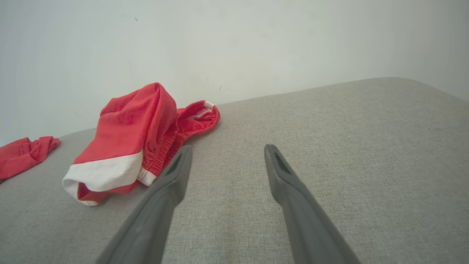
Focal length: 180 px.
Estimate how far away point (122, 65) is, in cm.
58.0
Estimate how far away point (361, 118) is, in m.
0.263
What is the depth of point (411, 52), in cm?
48.6
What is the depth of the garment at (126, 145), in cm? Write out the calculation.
Actual span: about 16.7 cm
Opposite edges: (71, 195), (175, 102)
Apparent span = sqrt((175 - 71)^2 + (195 - 102)^2) = 140 px
Depth = focal length * actual span / apparent span = 180 * 16.7 / 140 = 21.5 cm
